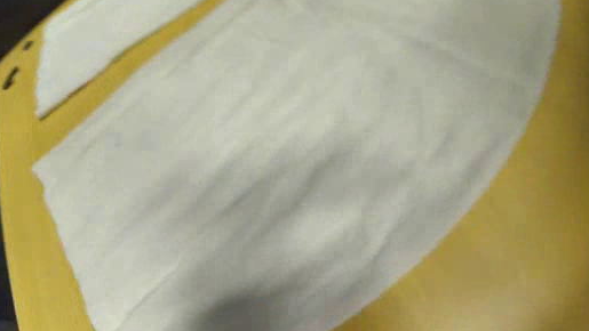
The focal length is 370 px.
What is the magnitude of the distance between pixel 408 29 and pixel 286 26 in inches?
3.97

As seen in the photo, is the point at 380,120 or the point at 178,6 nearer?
the point at 380,120

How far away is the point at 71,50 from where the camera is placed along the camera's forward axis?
1.223 feet

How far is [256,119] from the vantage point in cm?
24.4

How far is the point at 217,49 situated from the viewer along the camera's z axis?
292 mm

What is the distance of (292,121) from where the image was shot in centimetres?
23.6

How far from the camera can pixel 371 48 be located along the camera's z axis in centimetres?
25.4

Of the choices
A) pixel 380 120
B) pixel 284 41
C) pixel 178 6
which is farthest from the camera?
pixel 178 6

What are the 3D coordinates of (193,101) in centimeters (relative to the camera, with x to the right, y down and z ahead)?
(-7.4, -5.6, 26.8)

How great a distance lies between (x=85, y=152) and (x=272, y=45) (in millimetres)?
188

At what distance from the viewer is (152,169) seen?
0.244 m

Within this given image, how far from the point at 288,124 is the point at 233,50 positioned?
0.331 feet

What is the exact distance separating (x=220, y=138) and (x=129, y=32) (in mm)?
229

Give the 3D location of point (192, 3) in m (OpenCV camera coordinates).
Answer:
(-0.090, -0.200, 0.354)

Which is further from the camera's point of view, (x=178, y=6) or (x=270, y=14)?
(x=178, y=6)

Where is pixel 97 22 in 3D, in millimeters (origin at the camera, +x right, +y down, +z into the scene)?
(-226, -218, 388)

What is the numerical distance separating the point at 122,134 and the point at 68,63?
0.632ft

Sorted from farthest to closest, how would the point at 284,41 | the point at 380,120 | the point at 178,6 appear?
the point at 178,6 → the point at 284,41 → the point at 380,120

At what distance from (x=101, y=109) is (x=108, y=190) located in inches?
4.14

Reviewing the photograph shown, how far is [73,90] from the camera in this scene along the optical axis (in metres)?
0.331

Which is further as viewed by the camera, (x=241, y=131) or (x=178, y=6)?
(x=178, y=6)

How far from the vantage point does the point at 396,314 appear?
6.42 inches

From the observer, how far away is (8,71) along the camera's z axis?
1.405 ft
